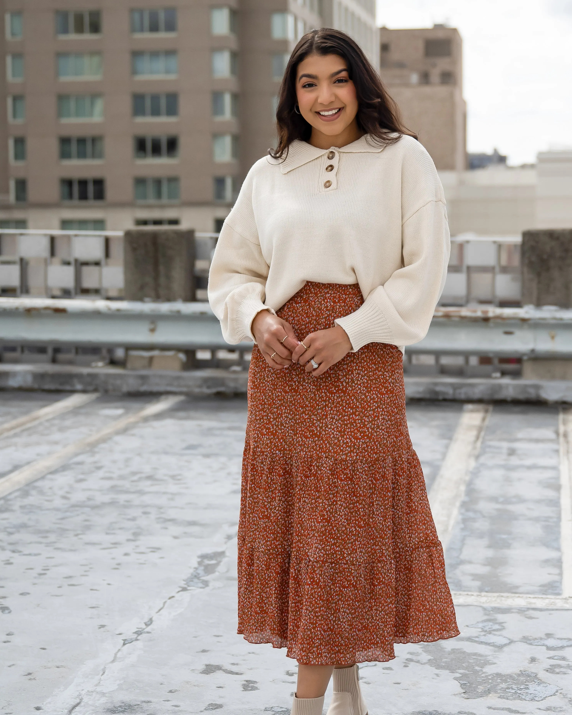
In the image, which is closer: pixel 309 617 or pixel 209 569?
pixel 309 617

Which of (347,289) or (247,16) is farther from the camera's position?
(247,16)

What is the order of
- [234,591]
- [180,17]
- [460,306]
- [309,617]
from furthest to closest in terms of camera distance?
[180,17], [460,306], [234,591], [309,617]

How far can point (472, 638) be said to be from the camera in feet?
12.9

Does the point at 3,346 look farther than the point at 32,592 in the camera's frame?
Yes

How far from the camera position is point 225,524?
5.42 meters

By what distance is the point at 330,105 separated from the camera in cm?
305

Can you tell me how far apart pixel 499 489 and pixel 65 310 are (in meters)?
4.41

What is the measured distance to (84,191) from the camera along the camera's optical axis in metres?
69.6

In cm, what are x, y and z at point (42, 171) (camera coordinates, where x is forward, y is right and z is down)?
(6966, -1508, -1150)

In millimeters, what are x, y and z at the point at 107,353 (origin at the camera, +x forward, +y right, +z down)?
(9918, -1568, -34)

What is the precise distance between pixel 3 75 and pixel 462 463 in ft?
228

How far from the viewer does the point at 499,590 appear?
444cm

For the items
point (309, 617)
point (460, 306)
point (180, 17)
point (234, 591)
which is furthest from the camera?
point (180, 17)

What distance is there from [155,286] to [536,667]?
6182 millimetres

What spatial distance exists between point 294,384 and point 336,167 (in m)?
0.60

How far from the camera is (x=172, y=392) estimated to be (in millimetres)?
9327

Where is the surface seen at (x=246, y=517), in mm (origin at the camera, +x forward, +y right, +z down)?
(3069, -109, 436)

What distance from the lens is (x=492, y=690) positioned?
3463 mm

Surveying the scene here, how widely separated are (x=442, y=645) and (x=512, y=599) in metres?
0.55

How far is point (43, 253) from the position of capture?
9821mm

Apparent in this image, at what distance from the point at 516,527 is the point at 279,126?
2.84 meters

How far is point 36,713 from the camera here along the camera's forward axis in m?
3.32
